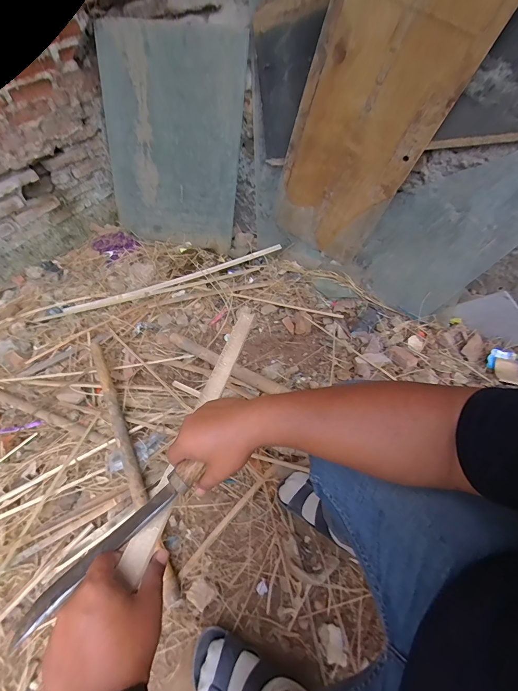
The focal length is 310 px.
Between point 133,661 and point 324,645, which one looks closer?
point 133,661

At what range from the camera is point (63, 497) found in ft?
2.539

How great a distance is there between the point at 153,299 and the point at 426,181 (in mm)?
988

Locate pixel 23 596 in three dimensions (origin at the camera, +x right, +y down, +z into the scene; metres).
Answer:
(-0.511, 0.544, 0.668)

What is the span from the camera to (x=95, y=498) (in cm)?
79.1

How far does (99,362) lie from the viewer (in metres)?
0.968

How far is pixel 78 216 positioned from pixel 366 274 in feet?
4.402

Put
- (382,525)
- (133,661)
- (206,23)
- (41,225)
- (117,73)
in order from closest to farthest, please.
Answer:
(133,661) < (382,525) < (206,23) < (117,73) < (41,225)

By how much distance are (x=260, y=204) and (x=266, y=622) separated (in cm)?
133.6

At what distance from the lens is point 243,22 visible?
93.5cm

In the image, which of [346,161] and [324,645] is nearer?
[324,645]

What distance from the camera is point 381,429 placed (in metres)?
0.324

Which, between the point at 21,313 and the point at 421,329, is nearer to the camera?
the point at 421,329

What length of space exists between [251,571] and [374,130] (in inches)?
45.74

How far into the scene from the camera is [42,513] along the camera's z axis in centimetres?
76.4

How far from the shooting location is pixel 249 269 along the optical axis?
1.281m

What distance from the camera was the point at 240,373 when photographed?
36.83 inches

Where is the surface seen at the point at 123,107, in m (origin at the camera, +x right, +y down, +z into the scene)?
(-0.537, -0.937, 1.220)

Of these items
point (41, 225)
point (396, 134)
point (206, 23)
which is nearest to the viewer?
point (396, 134)

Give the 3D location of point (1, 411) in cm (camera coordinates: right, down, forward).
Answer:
(-80.4, 20.5, 95.8)

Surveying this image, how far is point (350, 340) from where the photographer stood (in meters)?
1.069

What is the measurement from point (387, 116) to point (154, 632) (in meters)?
1.119

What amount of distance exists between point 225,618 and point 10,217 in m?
1.567
